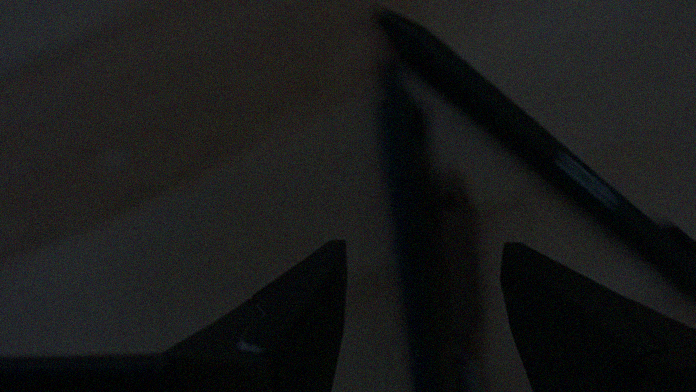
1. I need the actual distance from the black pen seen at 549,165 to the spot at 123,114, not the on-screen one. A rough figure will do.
About 11 centimetres, straight-line.
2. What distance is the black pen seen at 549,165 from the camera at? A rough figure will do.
I'd estimate 12 centimetres.
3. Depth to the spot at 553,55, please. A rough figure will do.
The spot at 553,55 sits about 12 centimetres away.
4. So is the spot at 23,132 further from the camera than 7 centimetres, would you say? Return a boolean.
true
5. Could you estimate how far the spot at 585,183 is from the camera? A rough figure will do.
Close to 12 centimetres.
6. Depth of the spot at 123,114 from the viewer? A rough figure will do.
About 12 centimetres.
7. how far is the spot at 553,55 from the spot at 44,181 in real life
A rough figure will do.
I get 14 centimetres.
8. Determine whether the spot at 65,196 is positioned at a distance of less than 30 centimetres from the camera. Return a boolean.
true
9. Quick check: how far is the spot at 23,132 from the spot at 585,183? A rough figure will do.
roughly 15 centimetres
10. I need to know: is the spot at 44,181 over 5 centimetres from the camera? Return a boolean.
true
